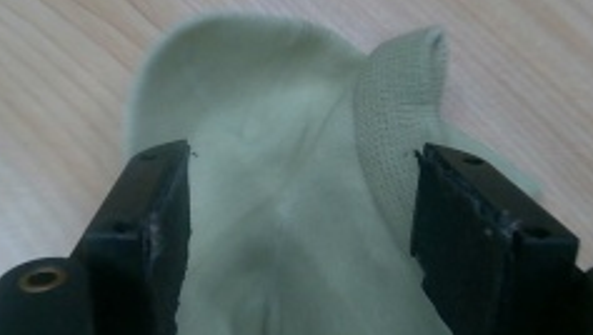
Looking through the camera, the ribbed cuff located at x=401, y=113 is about 11 centimetres away.
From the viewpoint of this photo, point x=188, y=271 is 11 centimetres away.
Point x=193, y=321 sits 10 centimetres from the camera.
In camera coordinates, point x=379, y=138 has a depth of 11 centimetres.
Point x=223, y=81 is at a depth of 13 centimetres.
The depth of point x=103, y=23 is 15 centimetres.
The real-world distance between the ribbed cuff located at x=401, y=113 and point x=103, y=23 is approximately 9 centimetres.
